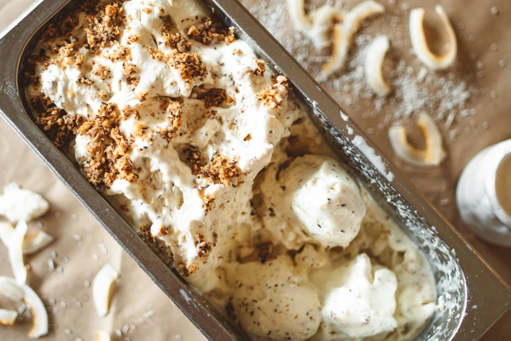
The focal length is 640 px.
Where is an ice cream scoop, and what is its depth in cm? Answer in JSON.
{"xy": [323, 200], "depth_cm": 28.8}
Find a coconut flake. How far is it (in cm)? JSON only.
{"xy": [423, 42], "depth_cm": 36.6}
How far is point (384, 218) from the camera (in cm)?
31.2
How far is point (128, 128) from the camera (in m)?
0.277
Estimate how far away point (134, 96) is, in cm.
27.8
